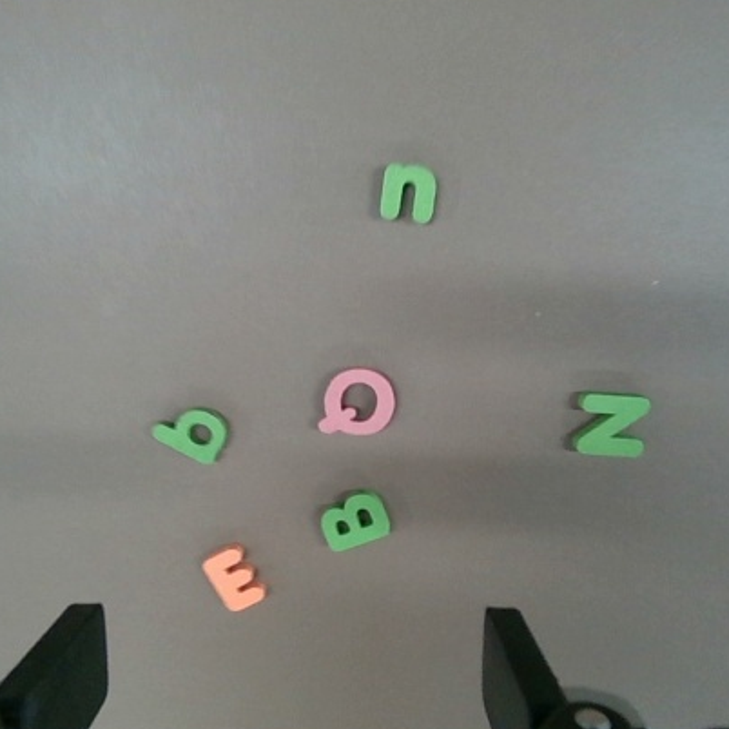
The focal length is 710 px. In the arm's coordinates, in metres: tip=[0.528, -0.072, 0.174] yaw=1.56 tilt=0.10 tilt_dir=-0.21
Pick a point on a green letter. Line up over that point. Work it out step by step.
Green letter: pixel (398, 174)
Going straight down, the gripper lands at: (324, 445)
Offset right in the picture ≈ 0.036 m
Offset up in the picture ≈ 0.125 m
Picture right, in the arm's axes = (cos(yaw), sin(yaw)) = (cos(1.56), sin(1.56)) = (0.011, 1.000)
Picture up, in the arm's axes = (-sin(yaw), cos(yaw)) = (-1.000, 0.011)
Move = offset right × picture right + offset up × picture up = 0.036 × (0.011, 1.000) + 0.125 × (-1.000, 0.011) = (-0.125, 0.037) m
Target = tip + move = (0.528, -0.072) + (-0.125, 0.037) = (0.403, -0.035) m
Distance to move = √((-0.125)² + 0.037²) = 0.130 m
Lined up before the move (within 0.02 m)? 0.130 ≥ 0.02, so no
